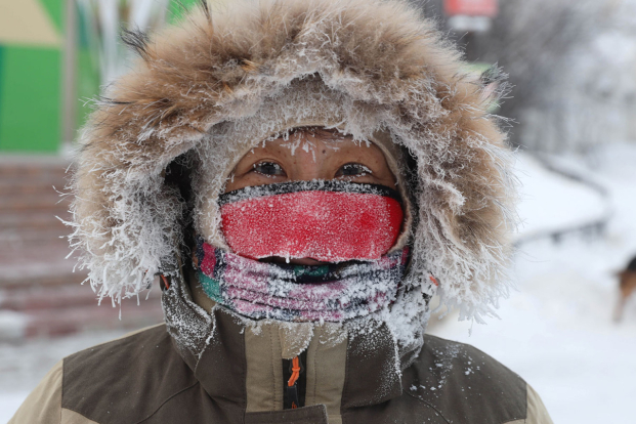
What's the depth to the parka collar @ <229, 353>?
545 millimeters

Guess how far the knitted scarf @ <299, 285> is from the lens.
556 millimeters

